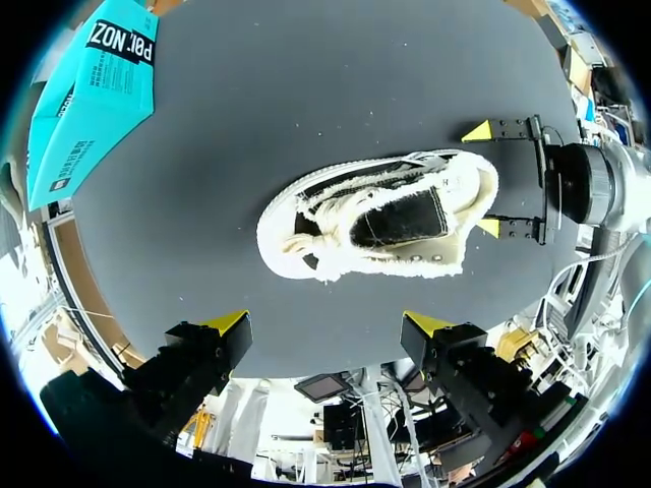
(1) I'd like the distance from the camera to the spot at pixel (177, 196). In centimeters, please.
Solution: 22.1 cm.
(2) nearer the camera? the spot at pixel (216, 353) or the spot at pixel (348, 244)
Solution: The spot at pixel (216, 353).
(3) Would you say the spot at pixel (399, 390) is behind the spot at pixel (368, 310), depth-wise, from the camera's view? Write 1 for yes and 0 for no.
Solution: 1
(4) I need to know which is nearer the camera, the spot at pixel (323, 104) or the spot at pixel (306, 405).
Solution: The spot at pixel (323, 104).
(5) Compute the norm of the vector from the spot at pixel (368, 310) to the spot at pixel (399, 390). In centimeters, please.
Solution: 103.9 cm.
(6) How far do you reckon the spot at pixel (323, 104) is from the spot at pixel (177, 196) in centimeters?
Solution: 20.8 cm.
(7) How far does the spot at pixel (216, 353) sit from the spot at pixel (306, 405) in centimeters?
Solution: 214.7 cm.
